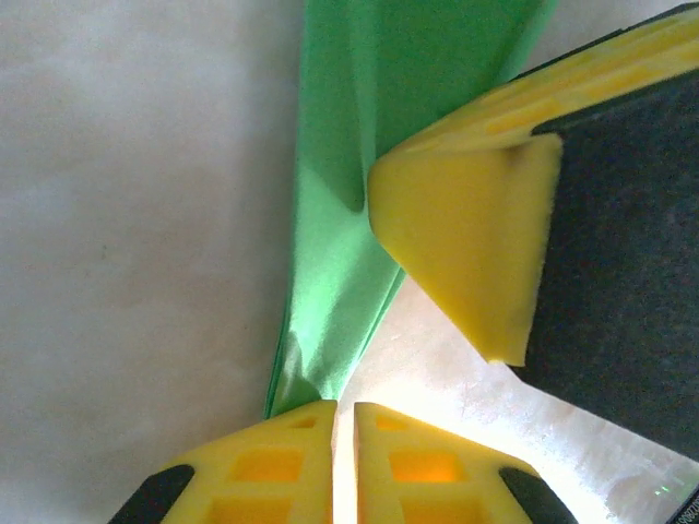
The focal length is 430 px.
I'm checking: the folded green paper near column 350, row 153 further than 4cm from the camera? Yes
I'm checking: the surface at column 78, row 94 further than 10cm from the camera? No
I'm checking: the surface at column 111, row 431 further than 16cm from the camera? No
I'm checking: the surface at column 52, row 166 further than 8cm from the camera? No
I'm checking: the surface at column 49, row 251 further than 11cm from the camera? No
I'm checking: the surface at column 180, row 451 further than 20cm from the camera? No
